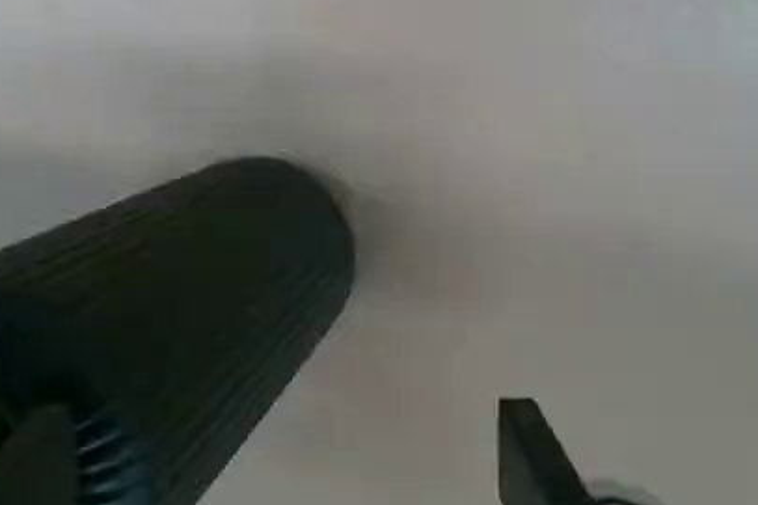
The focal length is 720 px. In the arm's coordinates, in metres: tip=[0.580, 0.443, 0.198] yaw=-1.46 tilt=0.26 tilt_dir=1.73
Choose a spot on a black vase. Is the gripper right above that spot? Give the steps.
Black vase: pixel (153, 345)
Where the gripper would land: (416, 220)
Error right in the picture ≈ -0.046 m
Error up in the picture ≈ 0.000 m
Picture right, in the arm's axes = (cos(yaw), sin(yaw)) = (cos(-1.46), sin(-1.46)) = (0.111, -0.994)
Picture up, in the arm's axes = (-sin(yaw), cos(yaw)) = (0.994, 0.111)
Move = error right × picture right + error up × picture up = -0.046 × (0.111, -0.994) + 0.000 × (0.994, 0.111) = (-0.005, 0.046) m
Target = tip + move = (0.580, 0.443) + (-0.005, 0.046) = (0.575, 0.489) m
Length of the move = √((-0.005)² + 0.046²) = 0.046 m
Lined up (within 0.02 m)? 0.046 ≥ 0.02, so no
